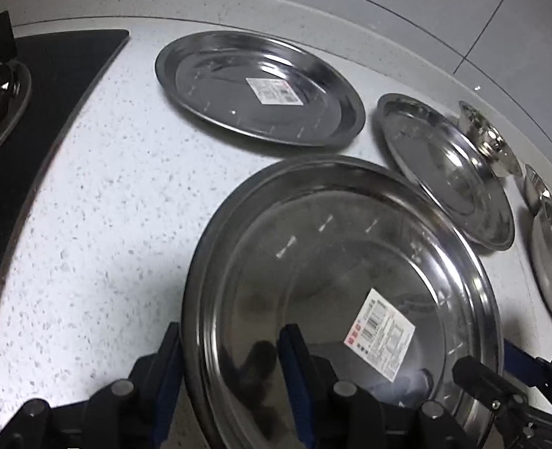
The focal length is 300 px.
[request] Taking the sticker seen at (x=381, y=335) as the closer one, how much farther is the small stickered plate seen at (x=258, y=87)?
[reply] 3.4 inches
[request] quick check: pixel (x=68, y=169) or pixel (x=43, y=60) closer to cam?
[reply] pixel (x=68, y=169)
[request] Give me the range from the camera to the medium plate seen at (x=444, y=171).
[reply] 10.8 inches
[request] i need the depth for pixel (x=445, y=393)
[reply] 5.6 inches
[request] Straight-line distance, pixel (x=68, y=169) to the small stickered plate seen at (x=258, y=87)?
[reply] 6.4 inches
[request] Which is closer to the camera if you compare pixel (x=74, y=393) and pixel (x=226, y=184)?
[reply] pixel (x=74, y=393)
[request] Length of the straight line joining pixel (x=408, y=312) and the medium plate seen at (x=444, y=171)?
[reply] 7.0 inches
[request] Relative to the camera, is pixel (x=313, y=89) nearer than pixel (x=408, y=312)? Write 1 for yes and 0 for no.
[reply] 0
